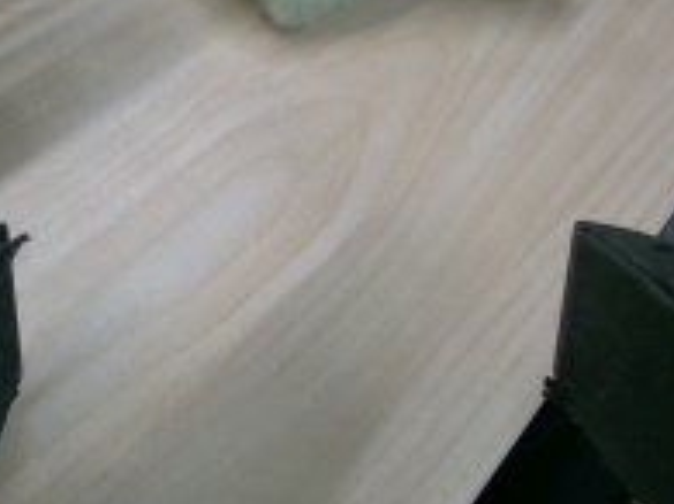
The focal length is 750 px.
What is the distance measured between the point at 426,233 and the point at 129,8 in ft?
0.24

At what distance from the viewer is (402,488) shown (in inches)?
4.83

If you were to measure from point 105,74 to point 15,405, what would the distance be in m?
0.06

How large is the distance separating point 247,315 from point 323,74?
57 millimetres

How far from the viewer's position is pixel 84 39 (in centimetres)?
13.8

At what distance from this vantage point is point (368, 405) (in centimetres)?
12.7

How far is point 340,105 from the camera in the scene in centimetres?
15.3

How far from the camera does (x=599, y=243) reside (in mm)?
92

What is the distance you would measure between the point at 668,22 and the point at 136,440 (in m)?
0.17

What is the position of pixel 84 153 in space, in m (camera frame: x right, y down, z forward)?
(-0.045, -0.017, 0.128)

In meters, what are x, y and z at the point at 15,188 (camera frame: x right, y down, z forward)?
(-0.054, -0.011, 0.121)

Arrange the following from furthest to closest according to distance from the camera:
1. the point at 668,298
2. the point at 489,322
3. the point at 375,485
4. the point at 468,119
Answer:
the point at 468,119
the point at 489,322
the point at 375,485
the point at 668,298

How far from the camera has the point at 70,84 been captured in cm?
13.3

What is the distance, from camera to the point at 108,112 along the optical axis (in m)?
0.13

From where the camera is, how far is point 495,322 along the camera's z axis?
0.14 m

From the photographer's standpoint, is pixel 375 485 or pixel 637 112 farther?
pixel 637 112

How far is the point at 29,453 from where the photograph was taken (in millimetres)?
104

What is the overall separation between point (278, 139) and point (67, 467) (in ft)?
0.23

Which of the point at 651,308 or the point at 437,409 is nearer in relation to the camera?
the point at 651,308

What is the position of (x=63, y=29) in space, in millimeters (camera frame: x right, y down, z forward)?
(-53, -43, 138)

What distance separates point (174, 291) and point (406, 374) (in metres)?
0.04

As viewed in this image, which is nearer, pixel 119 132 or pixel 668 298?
pixel 668 298

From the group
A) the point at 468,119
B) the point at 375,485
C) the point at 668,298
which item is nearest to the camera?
the point at 668,298
